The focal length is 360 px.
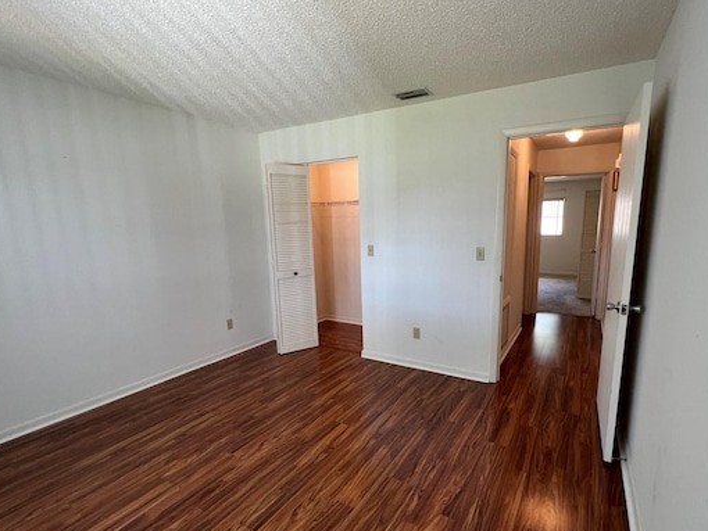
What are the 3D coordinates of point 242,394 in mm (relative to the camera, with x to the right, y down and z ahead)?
(-914, 1084, 2981)

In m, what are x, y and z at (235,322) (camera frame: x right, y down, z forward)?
(-1.26, 0.63, 3.94)

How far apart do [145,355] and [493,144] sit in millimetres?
3395

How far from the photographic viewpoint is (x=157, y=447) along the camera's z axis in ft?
7.62

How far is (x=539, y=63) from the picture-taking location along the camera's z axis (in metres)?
2.27

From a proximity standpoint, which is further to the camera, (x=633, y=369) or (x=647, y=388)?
(x=633, y=369)

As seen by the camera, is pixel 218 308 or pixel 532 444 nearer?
pixel 532 444

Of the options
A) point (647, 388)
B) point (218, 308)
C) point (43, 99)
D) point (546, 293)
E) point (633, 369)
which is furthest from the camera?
point (546, 293)

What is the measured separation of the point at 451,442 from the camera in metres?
2.15

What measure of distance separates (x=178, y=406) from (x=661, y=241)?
3.29m

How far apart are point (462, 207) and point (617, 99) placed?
1.23 meters

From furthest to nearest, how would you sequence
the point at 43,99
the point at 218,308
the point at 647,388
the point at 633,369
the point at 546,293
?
the point at 546,293
the point at 218,308
the point at 43,99
the point at 633,369
the point at 647,388

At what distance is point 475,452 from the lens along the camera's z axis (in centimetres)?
204

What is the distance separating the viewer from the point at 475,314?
117 inches

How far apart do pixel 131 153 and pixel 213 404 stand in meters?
2.13

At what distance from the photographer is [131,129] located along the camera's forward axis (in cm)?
311

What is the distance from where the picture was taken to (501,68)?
7.76 ft

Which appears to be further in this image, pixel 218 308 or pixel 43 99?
pixel 218 308

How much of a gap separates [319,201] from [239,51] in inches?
113

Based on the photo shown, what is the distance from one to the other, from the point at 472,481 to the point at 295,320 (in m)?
2.56

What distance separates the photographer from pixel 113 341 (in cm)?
300

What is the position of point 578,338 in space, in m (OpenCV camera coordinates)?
(2.66, 0.88, 3.96)

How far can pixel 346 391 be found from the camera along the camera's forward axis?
2924 millimetres
